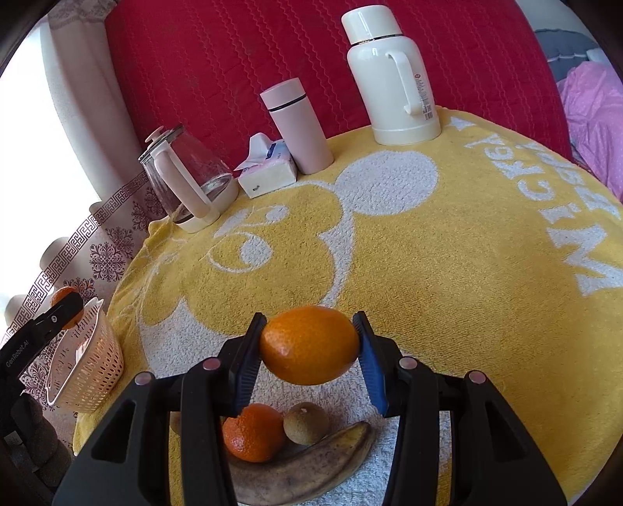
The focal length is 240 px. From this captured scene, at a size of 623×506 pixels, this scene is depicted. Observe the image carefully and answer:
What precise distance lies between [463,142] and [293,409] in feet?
1.26

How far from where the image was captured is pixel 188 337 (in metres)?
0.22

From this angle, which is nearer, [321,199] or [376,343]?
[376,343]

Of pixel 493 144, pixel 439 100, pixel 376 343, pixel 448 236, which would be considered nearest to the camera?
pixel 376 343

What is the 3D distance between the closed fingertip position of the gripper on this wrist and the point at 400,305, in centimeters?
6.9

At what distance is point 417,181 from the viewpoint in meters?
0.25

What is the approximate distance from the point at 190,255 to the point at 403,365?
13.56 inches

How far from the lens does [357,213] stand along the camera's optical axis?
0.25m

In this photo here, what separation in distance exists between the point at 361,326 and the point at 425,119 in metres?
0.35

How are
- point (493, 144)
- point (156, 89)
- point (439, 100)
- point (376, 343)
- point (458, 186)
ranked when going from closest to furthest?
point (376, 343), point (458, 186), point (493, 144), point (439, 100), point (156, 89)

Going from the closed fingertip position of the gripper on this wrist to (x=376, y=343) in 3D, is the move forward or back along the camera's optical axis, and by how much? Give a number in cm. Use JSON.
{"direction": "back", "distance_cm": 4.1}

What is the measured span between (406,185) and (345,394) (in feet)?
0.73

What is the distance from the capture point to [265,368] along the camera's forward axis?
0.16 metres

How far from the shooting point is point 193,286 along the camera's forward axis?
0.28 m

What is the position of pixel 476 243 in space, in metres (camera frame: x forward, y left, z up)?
(0.160, -0.134, 0.010)

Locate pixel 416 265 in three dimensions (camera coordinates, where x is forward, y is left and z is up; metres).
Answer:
(0.174, -0.083, -0.007)

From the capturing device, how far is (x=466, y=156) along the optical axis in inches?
9.68

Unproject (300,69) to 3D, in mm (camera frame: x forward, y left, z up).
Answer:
(580, 30, 582)

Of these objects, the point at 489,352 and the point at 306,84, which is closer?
the point at 489,352

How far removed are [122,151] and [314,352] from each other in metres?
1.04

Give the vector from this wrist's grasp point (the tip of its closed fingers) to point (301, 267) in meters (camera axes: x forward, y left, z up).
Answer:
(0.098, 0.009, 0.026)

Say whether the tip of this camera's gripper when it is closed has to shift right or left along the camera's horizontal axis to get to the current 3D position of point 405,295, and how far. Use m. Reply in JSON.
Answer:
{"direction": "right", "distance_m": 0.067}

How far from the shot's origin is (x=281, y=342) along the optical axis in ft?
0.30

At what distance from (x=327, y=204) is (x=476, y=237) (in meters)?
0.17

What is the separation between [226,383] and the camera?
69mm

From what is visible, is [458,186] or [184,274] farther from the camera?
[184,274]

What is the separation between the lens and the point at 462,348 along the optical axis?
0.12 m
